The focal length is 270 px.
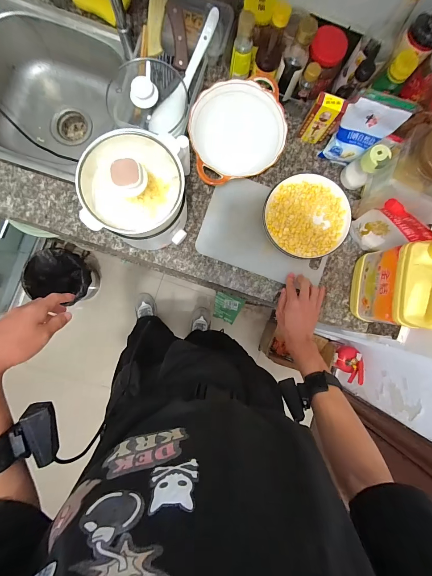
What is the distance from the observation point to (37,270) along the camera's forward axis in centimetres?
113.6

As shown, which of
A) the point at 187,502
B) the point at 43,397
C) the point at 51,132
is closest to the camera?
the point at 187,502

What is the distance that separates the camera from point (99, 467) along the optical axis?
0.293 meters

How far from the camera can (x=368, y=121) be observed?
0.544m

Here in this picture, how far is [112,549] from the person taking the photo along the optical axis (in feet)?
0.615

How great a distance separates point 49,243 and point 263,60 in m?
1.211

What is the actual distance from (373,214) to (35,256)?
1.198 m

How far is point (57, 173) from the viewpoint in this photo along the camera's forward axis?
2.024 ft

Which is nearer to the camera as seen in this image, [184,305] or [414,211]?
[414,211]

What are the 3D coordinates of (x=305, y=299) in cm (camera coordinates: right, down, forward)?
(18.8, 2.4, 57.3)

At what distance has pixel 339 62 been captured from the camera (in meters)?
0.557

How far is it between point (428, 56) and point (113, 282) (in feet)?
4.388

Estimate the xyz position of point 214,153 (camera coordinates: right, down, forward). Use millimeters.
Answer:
(-2, -291, 589)

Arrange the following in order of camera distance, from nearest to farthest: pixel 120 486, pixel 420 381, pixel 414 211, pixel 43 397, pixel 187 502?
pixel 187 502 < pixel 120 486 < pixel 414 211 < pixel 420 381 < pixel 43 397

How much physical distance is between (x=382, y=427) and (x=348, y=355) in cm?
28.6

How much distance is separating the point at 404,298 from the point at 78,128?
0.921m

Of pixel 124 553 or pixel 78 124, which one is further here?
pixel 78 124

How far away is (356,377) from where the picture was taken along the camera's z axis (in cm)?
110.4

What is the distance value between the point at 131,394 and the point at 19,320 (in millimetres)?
216

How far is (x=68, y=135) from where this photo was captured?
781 mm

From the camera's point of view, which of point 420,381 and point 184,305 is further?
point 184,305

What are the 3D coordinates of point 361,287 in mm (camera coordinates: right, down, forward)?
(314, -1, 588)

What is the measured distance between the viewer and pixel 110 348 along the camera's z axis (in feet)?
4.518
